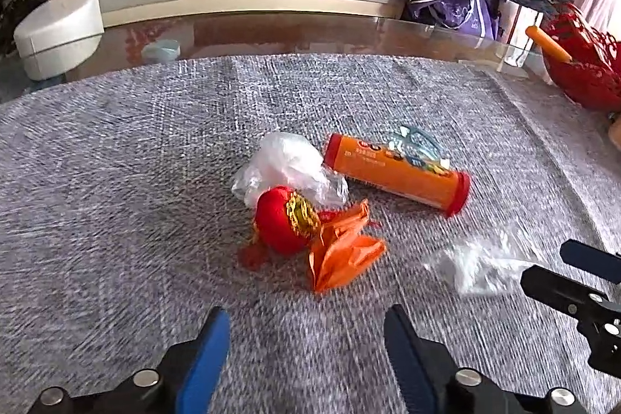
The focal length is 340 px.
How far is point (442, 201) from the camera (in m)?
0.206
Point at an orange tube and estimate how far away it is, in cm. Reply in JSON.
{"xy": [417, 180], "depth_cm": 20.3}
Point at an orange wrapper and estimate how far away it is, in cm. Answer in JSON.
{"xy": [341, 252], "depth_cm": 16.1}
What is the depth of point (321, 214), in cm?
18.6
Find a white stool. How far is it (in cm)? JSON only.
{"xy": [58, 36], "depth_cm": 67.6}
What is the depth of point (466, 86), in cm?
33.3
